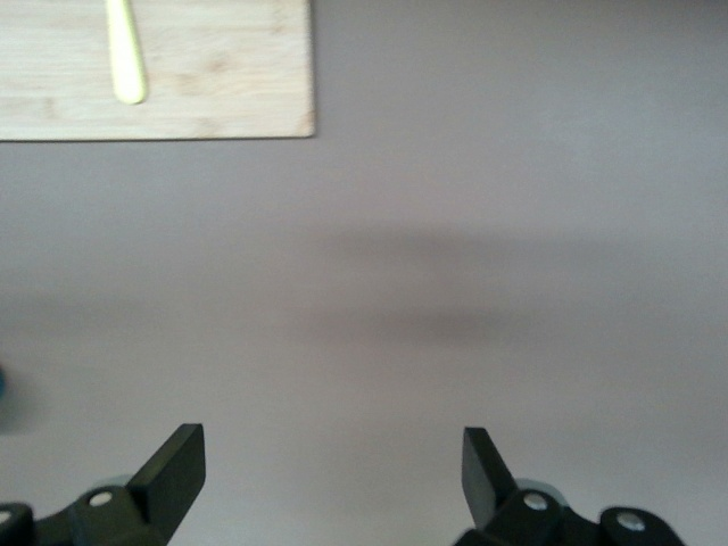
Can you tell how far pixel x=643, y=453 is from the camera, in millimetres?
About 563 mm
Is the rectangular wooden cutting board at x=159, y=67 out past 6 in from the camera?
Yes
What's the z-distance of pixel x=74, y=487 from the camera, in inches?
About 20.1 in
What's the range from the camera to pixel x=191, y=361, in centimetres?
About 48.2 cm
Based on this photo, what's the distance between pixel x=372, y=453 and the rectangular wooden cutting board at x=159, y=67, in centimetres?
About 47.0 cm
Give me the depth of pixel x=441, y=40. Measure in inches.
About 16.5 in
